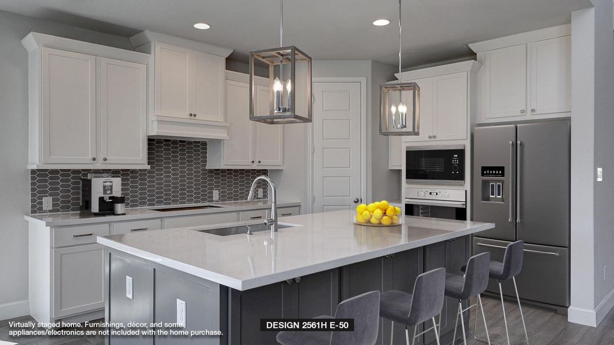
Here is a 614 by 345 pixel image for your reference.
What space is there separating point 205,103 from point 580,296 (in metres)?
3.97

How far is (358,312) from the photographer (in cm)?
165

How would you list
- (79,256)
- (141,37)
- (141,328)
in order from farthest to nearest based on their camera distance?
1. (141,37)
2. (79,256)
3. (141,328)

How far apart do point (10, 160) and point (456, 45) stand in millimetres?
4522

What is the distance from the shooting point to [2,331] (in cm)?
335

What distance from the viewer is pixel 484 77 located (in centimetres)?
454

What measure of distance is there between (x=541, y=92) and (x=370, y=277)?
284 centimetres

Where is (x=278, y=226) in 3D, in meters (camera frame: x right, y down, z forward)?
(-0.20, 0.39, 3.08)

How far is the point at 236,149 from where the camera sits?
495cm

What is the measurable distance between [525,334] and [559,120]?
6.86ft

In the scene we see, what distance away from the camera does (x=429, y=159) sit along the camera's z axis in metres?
4.80

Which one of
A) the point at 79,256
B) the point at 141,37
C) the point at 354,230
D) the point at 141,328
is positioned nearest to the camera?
the point at 141,328

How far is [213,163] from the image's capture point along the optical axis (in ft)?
16.3

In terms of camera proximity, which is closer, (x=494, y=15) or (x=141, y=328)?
(x=141, y=328)

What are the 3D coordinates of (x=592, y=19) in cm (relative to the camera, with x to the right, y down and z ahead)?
(241, -128, 358)

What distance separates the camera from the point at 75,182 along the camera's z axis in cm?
402

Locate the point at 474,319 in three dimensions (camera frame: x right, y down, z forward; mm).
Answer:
(1433, 1263, 3641)

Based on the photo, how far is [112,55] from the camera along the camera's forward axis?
3914 mm

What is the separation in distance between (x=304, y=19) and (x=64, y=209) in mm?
2820

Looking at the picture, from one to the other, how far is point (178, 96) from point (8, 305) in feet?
7.80

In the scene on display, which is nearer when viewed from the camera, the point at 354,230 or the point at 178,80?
the point at 354,230

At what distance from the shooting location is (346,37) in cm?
438
